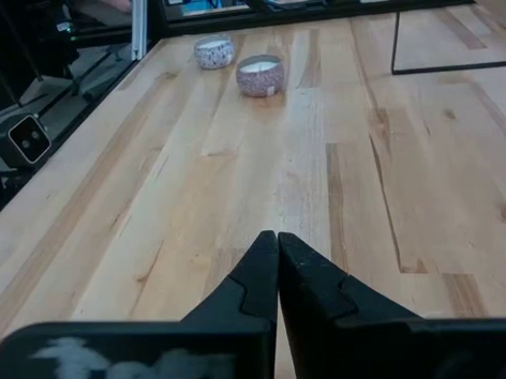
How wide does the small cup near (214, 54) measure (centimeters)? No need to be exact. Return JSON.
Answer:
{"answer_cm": 6}
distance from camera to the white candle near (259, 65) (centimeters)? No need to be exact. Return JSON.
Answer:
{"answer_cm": 44}
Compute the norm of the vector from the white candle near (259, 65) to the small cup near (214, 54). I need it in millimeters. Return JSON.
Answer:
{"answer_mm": 119}
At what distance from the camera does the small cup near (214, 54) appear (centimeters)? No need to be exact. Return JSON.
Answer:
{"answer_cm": 53}
